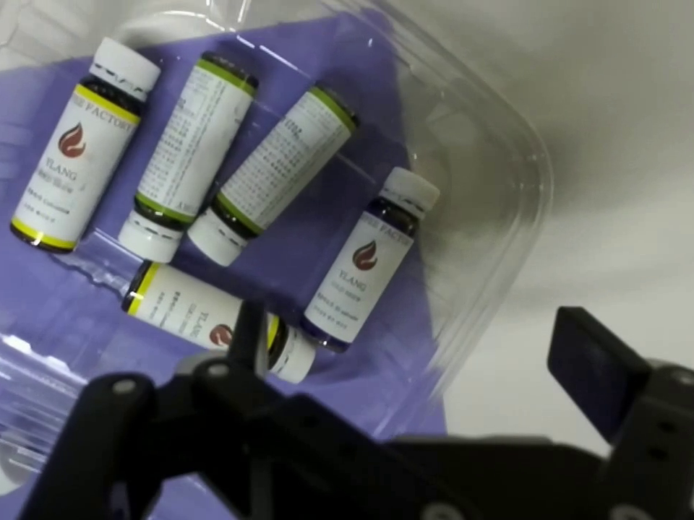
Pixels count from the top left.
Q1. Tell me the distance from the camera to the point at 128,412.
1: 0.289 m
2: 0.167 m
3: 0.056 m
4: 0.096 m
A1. 4

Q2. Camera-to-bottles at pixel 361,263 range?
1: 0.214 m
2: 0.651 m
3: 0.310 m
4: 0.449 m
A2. 1

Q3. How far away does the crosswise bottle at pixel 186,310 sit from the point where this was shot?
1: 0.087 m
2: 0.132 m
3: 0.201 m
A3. 3

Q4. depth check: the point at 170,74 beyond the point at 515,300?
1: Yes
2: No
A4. 2

